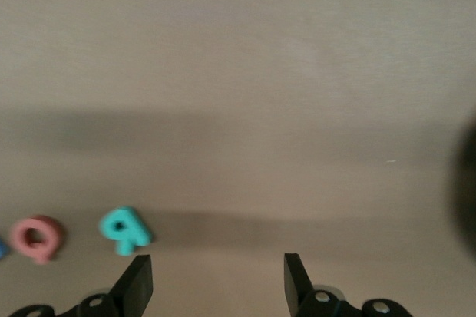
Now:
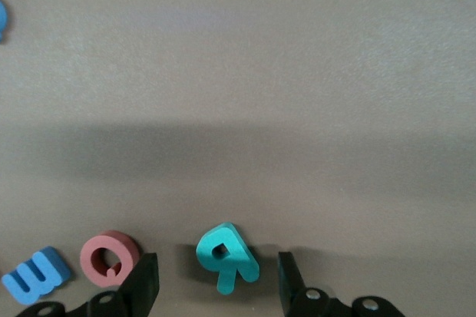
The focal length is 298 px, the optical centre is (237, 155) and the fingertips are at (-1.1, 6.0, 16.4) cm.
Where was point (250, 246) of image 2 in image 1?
[143, 221]
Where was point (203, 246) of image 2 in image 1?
[104, 222]
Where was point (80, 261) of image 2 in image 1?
[13, 239]
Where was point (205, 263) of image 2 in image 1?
[106, 234]
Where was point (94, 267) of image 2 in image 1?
[25, 243]
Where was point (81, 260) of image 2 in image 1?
[14, 238]
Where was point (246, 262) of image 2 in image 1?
[140, 233]
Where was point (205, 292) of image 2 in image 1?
[106, 253]
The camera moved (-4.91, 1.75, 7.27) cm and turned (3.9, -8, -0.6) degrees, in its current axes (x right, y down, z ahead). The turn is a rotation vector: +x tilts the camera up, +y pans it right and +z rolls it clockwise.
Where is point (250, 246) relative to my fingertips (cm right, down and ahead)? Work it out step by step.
In image 1: (143, 221)
Lens distortion: small
Without the rotation = (143, 221) rotated by (-3.9, 8, 0.6) degrees = (185, 239)
Parallax in x = 185 - 250 = -65 px
Pixels from centre = 185 - 237 = -52 px
Depth = (focal length * move right - pixels from centre * move ahead) / parallax = (298 * (-4.91) - (-52) * 7.27) / (-65) = (-1463.18 - (-378.04)) / (-65) = -1085.14 / (-65) = 16.7 cm
Right of the camera = (x - centre x) * depth / focal length = (250 - 237) * 16.7 / 298 = 0.7 cm
Down from the camera = (y - centre y) * depth / focal length = (246 - 155) * 16.7 / 298 = 5.1 cm
From the fingertips = (right, down, depth) - fingertips = (0.7, 5.1, 16.7) - (-1.1, 6.0, 16.4) = (1.8, -0.9, 0.3) cm
Would the fingertips close on that exact spot? yes
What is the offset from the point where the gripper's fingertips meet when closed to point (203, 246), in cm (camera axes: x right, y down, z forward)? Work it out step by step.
In image 1: (104, 222)
Lens distortion: small
Without the rotation = (104, 222) rotated by (-3.9, 8, 0.6) degrees = (149, 239)
Parallax in x = 149 - 203 = -54 px
Pixels from centre = 149 - 237 = -88 px
Depth = (focal length * move right - pixels from centre * move ahead) / parallax = (298 * (-4.91) - (-88) * 7.27) / (-54) = (-1463.18 - (-639.76)) / (-54) = -823.42 / (-54) = 15.2 cm
Right of the camera = (x - centre x) * depth / focal length = (203 - 237) * 15.2 / 298 = -1.7 cm
Down from the camera = (y - centre y) * depth / focal length = (246 - 155) * 15.2 / 298 = 4.6 cm
From the fingertips = (right, down, depth) - fingertips = (-1.7, 4.6, 15.2) - (-1.1, 6.0, 16.4) = (-0.6, -1.4, -1.2) cm
Would the fingertips close on that exact spot? maybe
